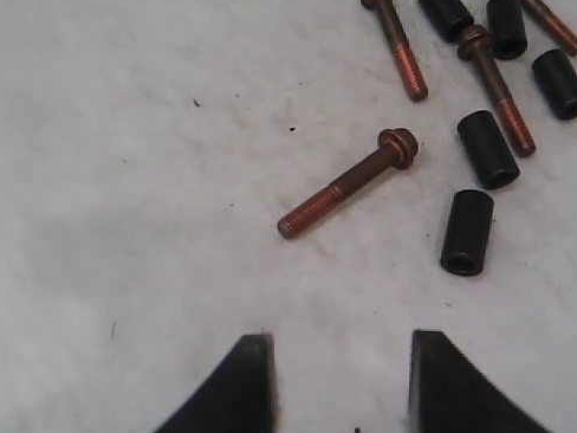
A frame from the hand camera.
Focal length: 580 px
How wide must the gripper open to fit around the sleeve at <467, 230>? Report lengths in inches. about 0.7in
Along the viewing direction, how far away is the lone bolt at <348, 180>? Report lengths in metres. about 0.260m
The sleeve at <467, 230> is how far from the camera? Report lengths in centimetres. about 25.5cm
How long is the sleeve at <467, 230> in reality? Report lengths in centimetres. about 4.0cm
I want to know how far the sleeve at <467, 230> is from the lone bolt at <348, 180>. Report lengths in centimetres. about 5.7cm
